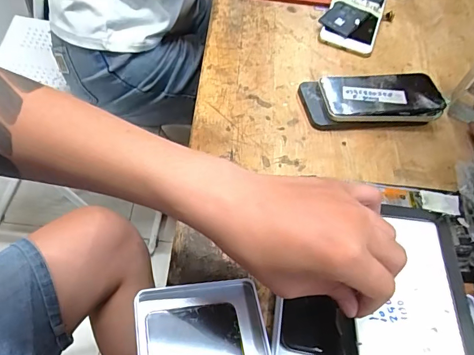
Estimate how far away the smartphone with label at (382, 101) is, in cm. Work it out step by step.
Edge pixels: (322, 99), (445, 99)
Real size ≈ 14.9 cm
Size in the image = 445 - 322 = 123 px
Focal length ≈ 400 px
Depth = focal length * real size / size in the image = 400 * 14.9 / 123 = 48.5 cm
